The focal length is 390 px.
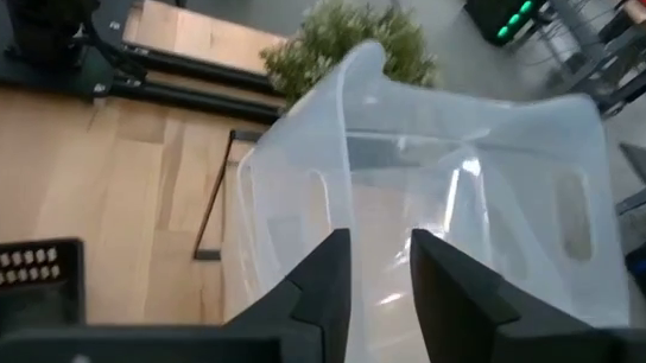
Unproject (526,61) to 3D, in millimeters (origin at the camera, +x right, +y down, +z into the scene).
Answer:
(1657, -979, 3061)

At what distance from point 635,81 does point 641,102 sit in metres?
0.672

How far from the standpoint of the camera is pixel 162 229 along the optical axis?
1.314 ft

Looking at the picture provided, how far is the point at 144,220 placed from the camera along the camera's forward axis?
398 mm

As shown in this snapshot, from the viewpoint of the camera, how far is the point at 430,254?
8.7cm

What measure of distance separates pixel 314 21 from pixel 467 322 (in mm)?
389

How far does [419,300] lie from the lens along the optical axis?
0.310ft

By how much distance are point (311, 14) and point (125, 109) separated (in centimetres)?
24.3

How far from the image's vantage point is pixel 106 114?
1.474 ft

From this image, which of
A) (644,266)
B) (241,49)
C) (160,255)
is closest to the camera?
(160,255)

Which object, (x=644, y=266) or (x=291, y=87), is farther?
(x=644, y=266)

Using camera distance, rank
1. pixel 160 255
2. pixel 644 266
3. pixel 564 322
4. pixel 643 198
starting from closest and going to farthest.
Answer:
pixel 564 322 < pixel 160 255 < pixel 644 266 < pixel 643 198

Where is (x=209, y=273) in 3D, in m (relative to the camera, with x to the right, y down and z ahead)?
(-0.114, 0.093, 0.394)

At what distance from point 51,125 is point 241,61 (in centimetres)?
26.2

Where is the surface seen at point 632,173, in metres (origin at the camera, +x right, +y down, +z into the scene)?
(2.103, -0.053, 2.496)

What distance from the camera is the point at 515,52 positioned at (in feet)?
10.062

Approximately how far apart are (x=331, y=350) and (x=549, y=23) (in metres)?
3.704

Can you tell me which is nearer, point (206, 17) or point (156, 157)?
point (156, 157)

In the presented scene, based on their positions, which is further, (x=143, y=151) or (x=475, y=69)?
(x=475, y=69)

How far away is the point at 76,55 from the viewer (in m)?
0.440

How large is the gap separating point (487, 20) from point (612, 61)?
0.929m

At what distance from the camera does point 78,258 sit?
1.023ft

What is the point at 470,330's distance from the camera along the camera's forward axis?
6.7 cm
